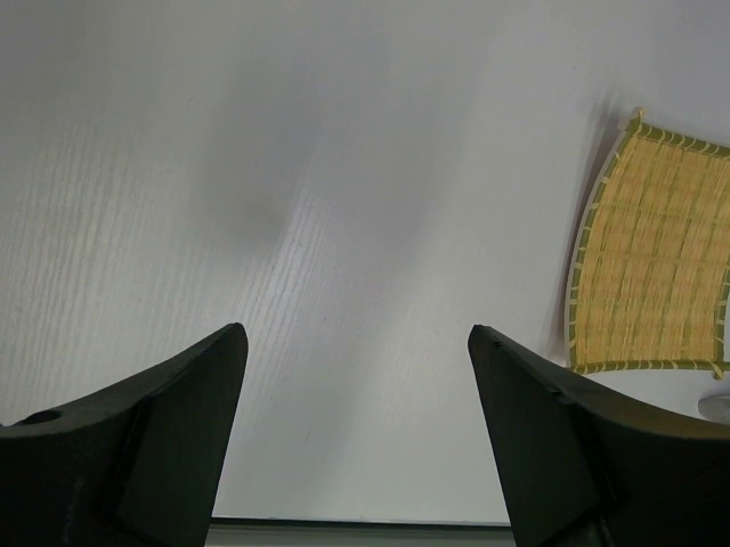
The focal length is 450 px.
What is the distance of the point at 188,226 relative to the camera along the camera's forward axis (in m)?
0.256

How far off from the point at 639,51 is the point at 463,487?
1.256ft

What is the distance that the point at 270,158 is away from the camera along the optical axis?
26.4 cm

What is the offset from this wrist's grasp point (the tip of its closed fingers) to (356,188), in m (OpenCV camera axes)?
(-0.005, -0.077, 0.138)

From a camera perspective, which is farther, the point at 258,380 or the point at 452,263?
the point at 452,263

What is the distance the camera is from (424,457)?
0.360 m

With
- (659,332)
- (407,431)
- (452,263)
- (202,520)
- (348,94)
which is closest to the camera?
(202,520)

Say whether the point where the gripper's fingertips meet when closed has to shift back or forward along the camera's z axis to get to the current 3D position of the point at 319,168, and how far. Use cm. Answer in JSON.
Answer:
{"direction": "forward", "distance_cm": 12.6}

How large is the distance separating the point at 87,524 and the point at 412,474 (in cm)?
32.7

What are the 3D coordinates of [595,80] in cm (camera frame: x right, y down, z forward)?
(17.5, -15.0, 33.5)

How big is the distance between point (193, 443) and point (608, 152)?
1.223 ft

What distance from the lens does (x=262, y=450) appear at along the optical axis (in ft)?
1.006

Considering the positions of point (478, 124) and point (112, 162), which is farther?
point (478, 124)

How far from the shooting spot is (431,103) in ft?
0.958

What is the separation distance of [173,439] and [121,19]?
226 millimetres

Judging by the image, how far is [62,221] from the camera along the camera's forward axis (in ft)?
0.766

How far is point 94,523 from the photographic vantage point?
0.222 feet

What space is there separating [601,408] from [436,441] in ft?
0.994

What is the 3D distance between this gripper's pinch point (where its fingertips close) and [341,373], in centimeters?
17.3

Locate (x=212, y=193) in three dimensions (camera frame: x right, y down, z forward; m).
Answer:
(-0.089, -0.049, 0.257)

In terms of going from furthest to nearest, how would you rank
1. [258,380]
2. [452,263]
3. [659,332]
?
[659,332] → [452,263] → [258,380]

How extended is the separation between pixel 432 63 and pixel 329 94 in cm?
7.4

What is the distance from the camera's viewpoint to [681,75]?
1.195 feet

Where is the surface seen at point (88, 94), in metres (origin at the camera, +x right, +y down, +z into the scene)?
(-0.142, -0.094, 0.225)

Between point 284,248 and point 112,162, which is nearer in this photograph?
point 112,162

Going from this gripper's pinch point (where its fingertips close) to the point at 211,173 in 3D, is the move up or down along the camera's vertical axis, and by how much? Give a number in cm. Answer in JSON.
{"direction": "up", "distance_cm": 7.9}

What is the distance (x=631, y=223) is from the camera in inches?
14.77
